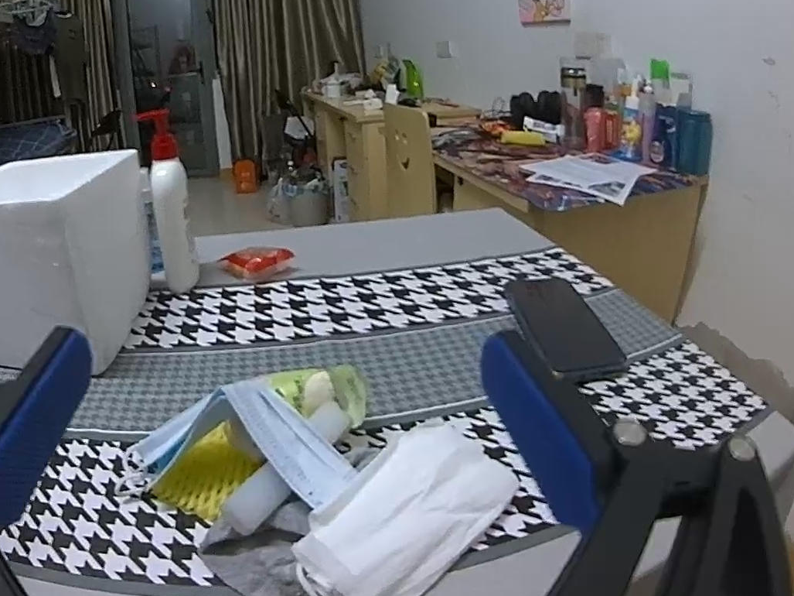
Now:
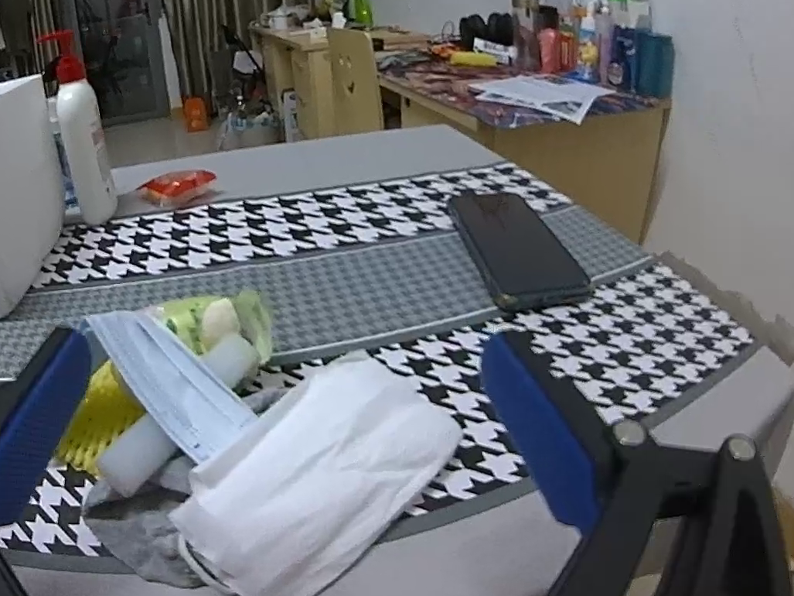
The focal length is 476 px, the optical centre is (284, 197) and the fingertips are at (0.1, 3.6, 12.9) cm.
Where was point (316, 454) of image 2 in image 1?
[407, 499]
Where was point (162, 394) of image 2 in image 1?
[282, 451]
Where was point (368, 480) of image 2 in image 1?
[447, 519]
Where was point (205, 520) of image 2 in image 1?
[322, 551]
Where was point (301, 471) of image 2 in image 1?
[396, 512]
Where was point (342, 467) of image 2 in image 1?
[427, 509]
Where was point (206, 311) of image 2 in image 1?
[308, 382]
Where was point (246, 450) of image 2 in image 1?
[351, 496]
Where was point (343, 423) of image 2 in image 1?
[428, 475]
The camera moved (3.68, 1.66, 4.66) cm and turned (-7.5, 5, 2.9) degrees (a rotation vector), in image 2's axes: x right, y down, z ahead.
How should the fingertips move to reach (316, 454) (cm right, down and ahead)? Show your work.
In image 1: (407, 499)
Lens distortion: too large to triangulate
Estimated depth ≈ 17.1 cm
Right of the camera ≈ 1.3 cm
Down from the camera ≈ 10.3 cm
Offset = (right, down, depth) - fingertips = (1.3, 10.3, 17.1) - (0.1, 3.6, 12.9) = (1.2, 6.7, 4.2) cm
Between the fingers? no
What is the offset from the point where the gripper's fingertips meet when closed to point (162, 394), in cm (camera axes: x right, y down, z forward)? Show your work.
In image 1: (282, 451)
Lens distortion: too large to triangulate
Estimated depth ≈ 18.3 cm
Right of the camera ≈ -5.1 cm
Down from the camera ≈ 8.3 cm
Offset = (right, down, depth) - fingertips = (-5.1, 8.3, 18.3) - (0.1, 3.6, 12.9) = (-5.2, 4.7, 5.4) cm
Between the fingers? no
